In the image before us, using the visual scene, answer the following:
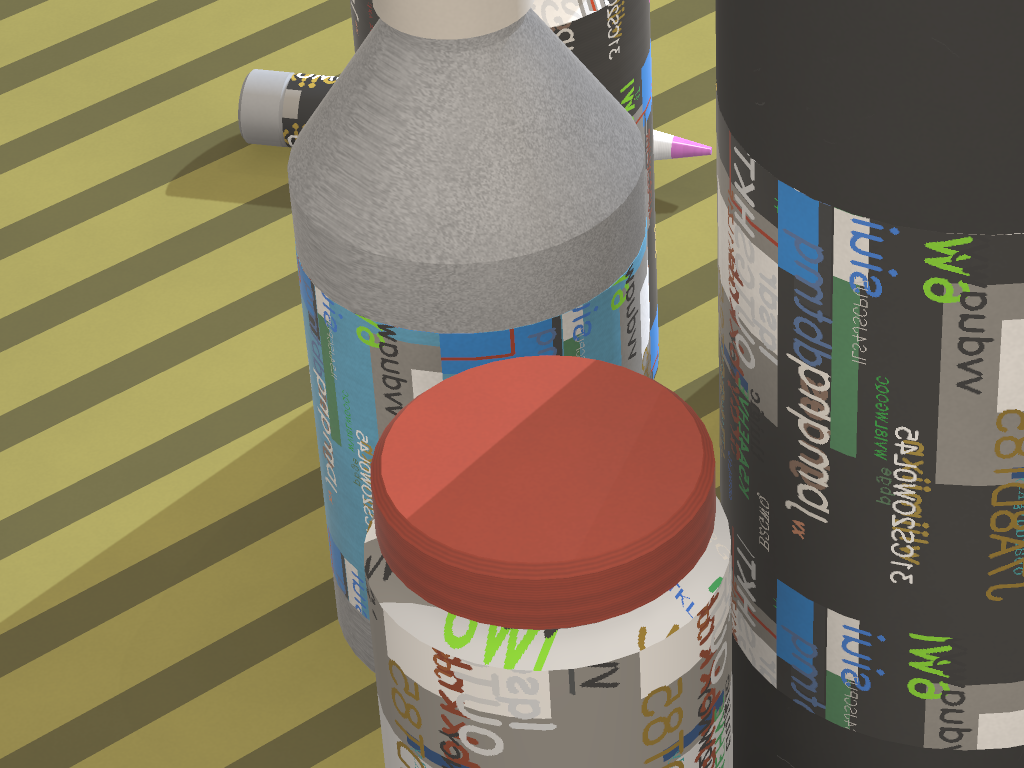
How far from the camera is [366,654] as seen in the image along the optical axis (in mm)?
656

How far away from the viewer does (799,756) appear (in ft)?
1.953

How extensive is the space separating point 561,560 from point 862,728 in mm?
89

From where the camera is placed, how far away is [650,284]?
0.700 meters

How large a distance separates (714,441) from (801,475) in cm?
15.8

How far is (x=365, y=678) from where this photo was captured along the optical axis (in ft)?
2.151

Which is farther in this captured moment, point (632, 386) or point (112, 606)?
point (112, 606)

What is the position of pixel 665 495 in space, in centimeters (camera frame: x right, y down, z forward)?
(2.6, 1.9, 53.0)

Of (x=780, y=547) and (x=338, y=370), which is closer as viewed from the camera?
(x=780, y=547)

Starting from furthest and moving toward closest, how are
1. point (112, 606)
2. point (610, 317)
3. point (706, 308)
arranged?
point (706, 308) > point (112, 606) > point (610, 317)

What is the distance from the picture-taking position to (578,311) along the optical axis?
593 mm

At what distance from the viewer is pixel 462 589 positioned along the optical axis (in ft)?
1.719

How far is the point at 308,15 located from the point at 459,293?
292 mm

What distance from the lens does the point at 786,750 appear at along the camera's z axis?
0.598 metres

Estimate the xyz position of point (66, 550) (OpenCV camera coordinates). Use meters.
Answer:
(-0.097, 0.036, 0.692)

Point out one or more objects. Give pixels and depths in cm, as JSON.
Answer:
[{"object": "jar", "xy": [550, 574], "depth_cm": 51.8}]

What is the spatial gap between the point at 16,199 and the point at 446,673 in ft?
0.987

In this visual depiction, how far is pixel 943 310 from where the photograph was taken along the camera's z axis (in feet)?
1.688
